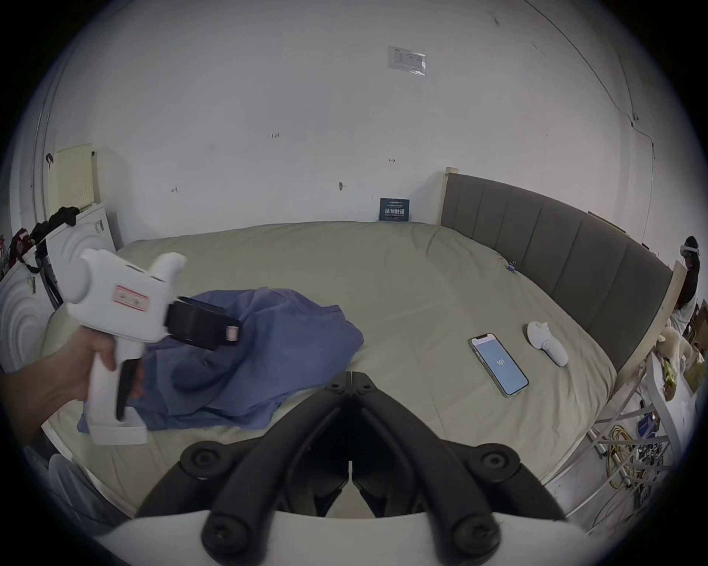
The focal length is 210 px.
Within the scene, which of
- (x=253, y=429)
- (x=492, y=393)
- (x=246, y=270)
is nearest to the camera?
(x=253, y=429)

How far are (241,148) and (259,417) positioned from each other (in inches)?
44.14

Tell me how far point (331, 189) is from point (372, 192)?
0.221 meters

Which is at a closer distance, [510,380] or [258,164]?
[510,380]

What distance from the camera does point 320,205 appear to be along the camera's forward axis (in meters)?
1.046

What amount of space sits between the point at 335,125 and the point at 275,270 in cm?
79.9

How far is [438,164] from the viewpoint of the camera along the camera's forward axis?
3.309 ft

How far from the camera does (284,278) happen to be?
1.734 feet

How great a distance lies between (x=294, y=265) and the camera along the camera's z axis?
59.1 centimetres

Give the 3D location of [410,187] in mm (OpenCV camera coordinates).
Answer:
(315, -535, 1066)

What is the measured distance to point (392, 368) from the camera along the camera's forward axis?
31.9 centimetres

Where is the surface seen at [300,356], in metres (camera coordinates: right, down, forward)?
(-0.078, 0.106, 0.287)

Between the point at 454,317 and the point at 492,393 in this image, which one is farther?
the point at 454,317

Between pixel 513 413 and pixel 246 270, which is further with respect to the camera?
pixel 246 270

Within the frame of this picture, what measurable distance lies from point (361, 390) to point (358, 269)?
50.3 centimetres

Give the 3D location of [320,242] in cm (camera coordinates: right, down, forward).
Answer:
(-12.1, -14.9, 74.8)

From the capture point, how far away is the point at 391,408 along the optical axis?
7.2 centimetres

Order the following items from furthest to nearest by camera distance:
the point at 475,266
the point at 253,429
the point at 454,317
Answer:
the point at 475,266
the point at 454,317
the point at 253,429

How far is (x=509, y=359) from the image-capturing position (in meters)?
0.318

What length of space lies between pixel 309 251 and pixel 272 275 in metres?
0.177

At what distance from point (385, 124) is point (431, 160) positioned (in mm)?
329

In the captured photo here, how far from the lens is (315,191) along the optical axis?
1.002 metres

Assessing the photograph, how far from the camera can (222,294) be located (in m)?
0.418
